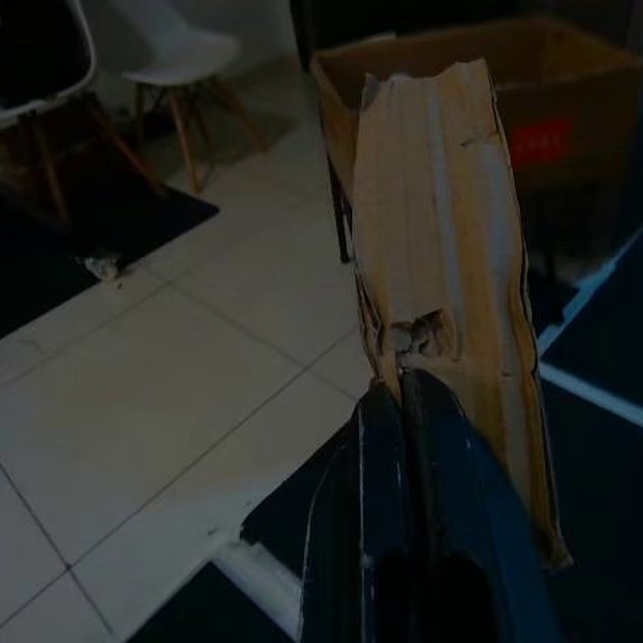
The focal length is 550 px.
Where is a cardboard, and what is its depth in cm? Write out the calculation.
Pixel: (440, 248)
Opposite edges: (362, 335), (529, 311)
Size in pixels = √((529 - 362)² + (335 - 311)²) = 169 px
True size ≈ 4.0 cm
Depth = focal length · true size / size in pixels = 550 · 4.0 / 169 = 13.0 cm
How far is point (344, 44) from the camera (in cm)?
103.3
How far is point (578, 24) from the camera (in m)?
1.03
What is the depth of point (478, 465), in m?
0.08
